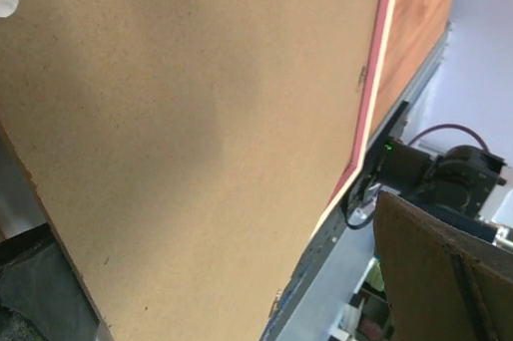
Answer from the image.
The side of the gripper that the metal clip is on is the left.
